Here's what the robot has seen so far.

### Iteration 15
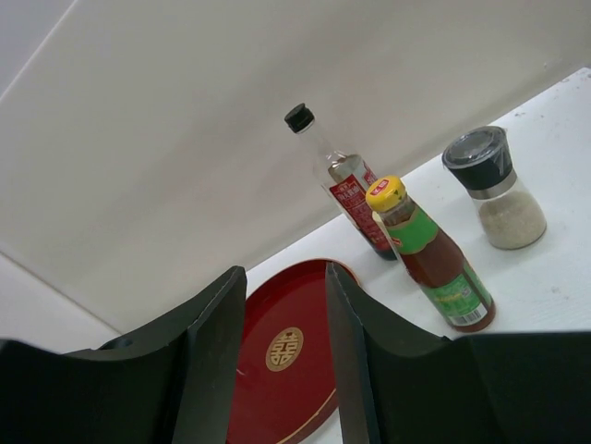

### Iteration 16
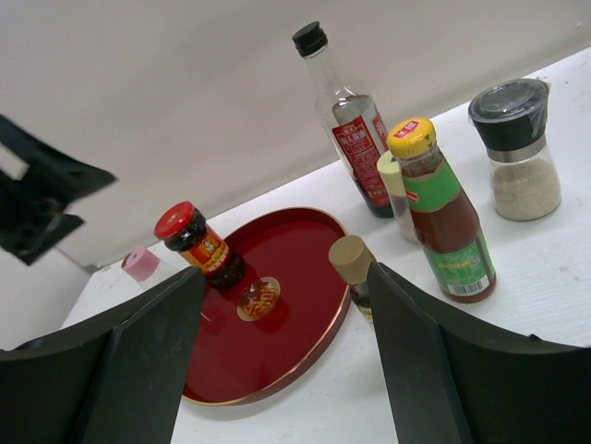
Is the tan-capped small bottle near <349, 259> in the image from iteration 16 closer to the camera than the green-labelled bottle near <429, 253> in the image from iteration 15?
Yes.
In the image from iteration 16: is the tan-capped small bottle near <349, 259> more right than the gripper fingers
Yes.
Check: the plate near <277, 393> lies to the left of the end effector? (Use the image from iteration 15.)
Yes.
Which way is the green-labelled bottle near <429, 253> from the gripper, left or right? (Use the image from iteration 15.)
Right.
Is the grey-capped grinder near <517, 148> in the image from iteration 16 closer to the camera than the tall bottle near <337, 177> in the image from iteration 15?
Yes.
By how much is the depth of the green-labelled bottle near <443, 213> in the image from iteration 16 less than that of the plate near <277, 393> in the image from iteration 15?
20.4cm.
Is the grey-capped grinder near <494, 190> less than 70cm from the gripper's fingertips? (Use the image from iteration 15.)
Yes.
